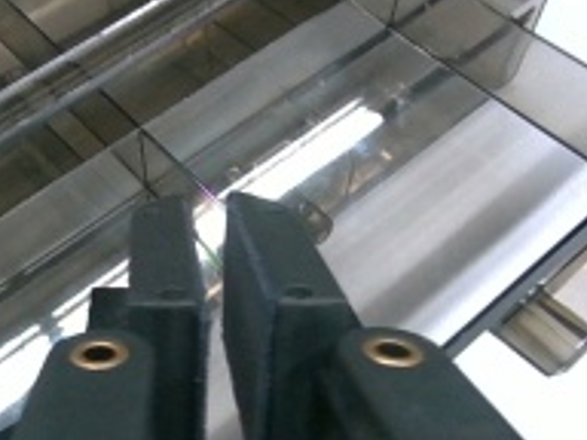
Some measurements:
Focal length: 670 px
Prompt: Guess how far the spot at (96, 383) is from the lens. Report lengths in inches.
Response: Close to 3 inches.

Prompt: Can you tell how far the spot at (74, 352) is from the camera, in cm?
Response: 7 centimetres, roughly.

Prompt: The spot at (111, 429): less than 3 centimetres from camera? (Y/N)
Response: N

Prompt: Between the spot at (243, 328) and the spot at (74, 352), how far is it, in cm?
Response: 3 centimetres

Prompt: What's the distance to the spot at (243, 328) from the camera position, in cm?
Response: About 9 centimetres from the camera.

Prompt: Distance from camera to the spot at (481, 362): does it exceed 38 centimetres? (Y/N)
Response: N

